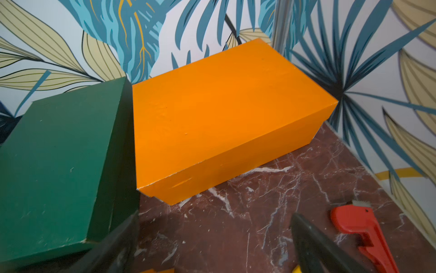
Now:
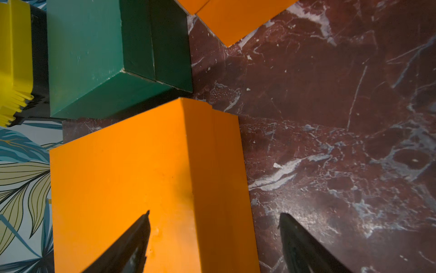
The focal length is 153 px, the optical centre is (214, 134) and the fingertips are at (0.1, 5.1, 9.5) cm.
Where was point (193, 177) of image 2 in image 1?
out of view
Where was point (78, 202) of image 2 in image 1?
out of view
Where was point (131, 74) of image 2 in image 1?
[89, 242]
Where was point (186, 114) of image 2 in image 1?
out of view
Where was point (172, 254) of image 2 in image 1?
out of view
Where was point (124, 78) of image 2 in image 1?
[80, 245]
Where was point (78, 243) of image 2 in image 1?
out of view
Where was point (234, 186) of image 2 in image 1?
out of view
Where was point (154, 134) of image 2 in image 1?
out of view
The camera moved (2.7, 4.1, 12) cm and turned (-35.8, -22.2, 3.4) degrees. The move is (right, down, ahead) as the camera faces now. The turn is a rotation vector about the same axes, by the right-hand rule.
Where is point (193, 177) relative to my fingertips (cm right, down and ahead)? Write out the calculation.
In image 1: out of view, so can't triangulate
Depth ≈ 12.2 cm
Right of the camera ≈ -1.6 cm
Down from the camera ≈ 3.2 cm
From the fingertips = (right, down, depth) - fingertips = (-1.6, 3.2, 12.2) - (0.1, 5.1, 9.5) = (-1.7, -1.9, 2.7) cm
Between the fingers? no
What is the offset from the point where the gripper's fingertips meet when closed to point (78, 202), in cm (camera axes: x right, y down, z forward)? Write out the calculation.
In image 1: out of view, so can't triangulate
Depth ≈ 22.0 cm
Right of the camera ≈ -19.6 cm
Down from the camera ≈ 9.2 cm
From the fingertips = (right, down, depth) - fingertips = (-19.6, 9.2, 22.0) - (0.1, 5.1, 9.5) = (-19.7, 4.1, 12.5) cm
Between the fingers? no
